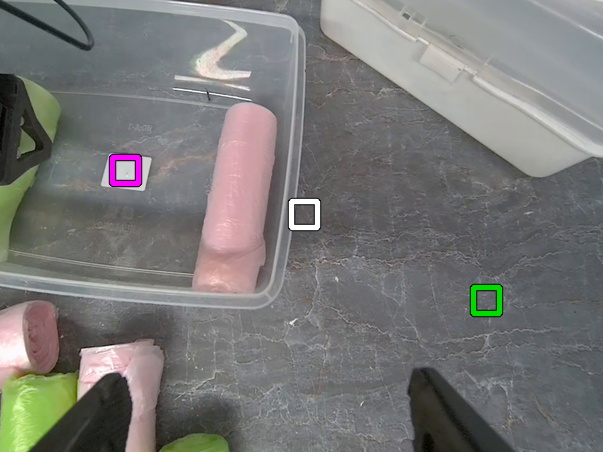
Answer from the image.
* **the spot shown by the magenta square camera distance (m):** 0.31
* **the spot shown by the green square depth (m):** 0.32
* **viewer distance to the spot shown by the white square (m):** 0.32
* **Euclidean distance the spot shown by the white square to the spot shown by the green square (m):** 0.16
